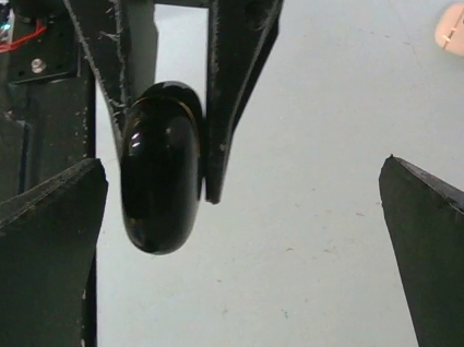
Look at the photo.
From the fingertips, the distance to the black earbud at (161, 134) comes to 3 centimeters.
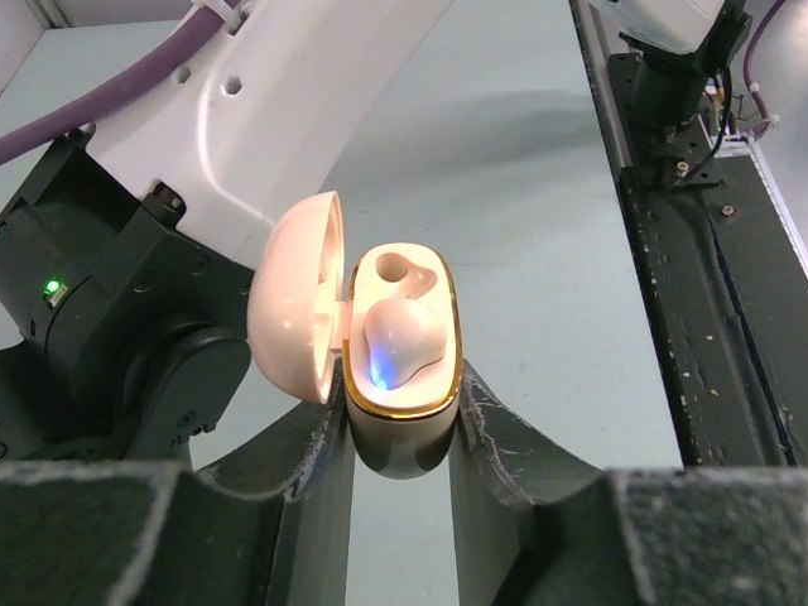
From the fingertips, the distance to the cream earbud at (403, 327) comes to 5 centimeters.
